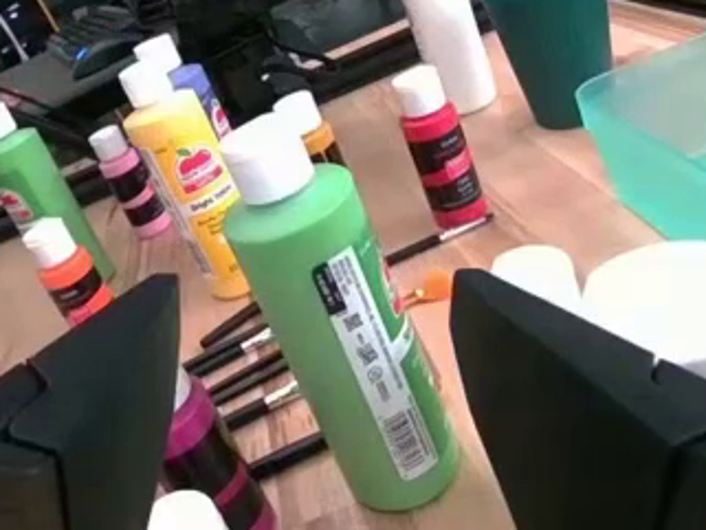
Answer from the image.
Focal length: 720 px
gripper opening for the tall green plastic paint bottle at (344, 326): 4 centimeters.
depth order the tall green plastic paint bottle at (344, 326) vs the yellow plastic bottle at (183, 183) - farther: The yellow plastic bottle.
